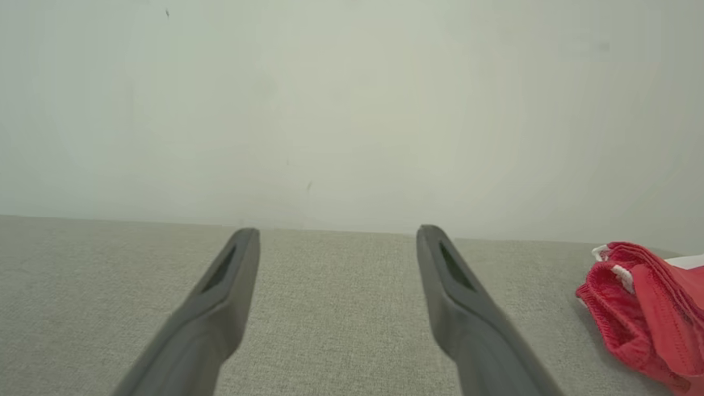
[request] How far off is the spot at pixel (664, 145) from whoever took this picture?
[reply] 521 mm.
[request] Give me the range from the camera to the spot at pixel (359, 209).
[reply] 610 mm.
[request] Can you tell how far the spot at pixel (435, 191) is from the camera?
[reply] 584 mm.
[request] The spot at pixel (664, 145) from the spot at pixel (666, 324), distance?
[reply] 382 mm.
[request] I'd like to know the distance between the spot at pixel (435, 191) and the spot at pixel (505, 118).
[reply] 137 mm.
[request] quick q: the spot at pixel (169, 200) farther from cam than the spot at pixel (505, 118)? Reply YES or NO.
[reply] YES.
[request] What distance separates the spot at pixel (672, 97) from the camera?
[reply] 502 mm.
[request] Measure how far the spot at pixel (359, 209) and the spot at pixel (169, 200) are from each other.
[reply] 314 mm.
